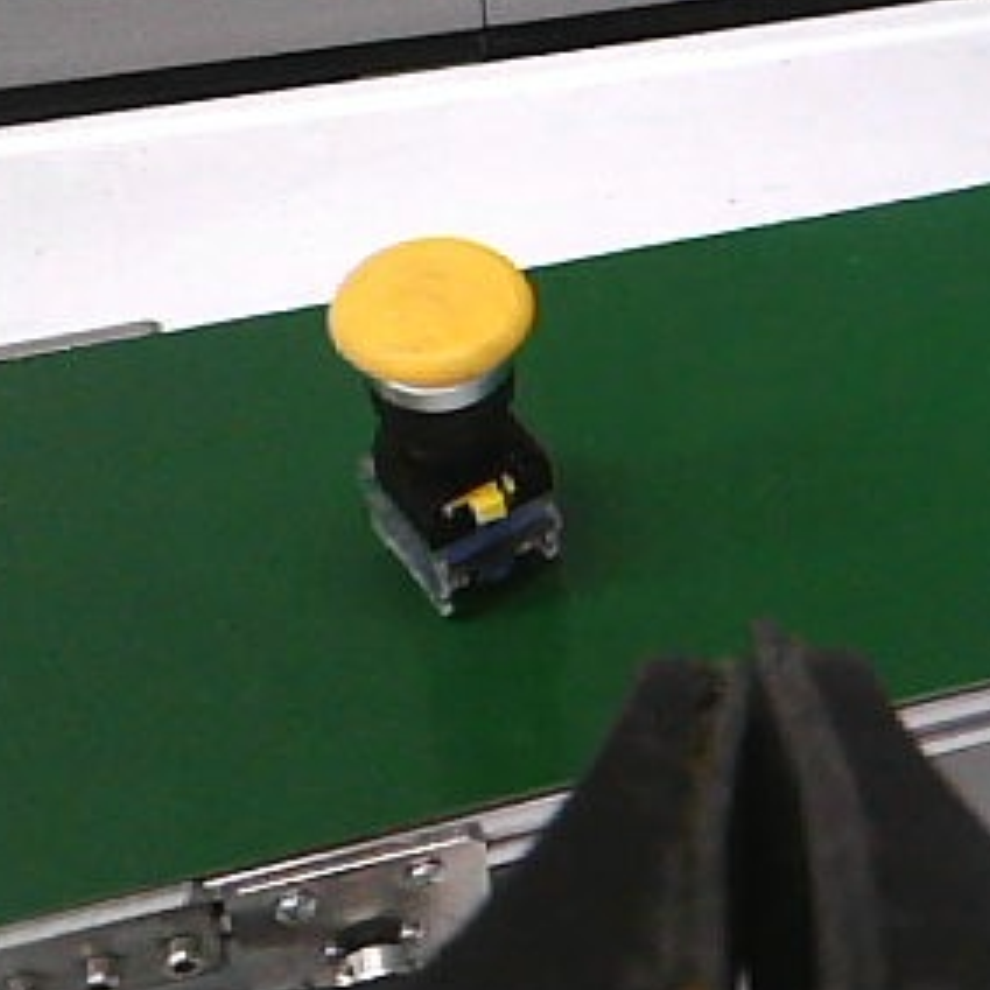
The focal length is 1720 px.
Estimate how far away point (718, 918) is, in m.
0.083
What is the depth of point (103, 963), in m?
0.320
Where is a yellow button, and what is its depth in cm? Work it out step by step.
Position in the image: (435, 313)
Edge pixels: (330, 313), (533, 313)
Size in the image = 533 − 330 = 203 px
Actual size ≈ 3.7 cm
Distance from the camera = focal length × actual size / size in the image = 1720 × 3.7 / 203 = 31.3 cm
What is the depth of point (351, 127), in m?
0.586
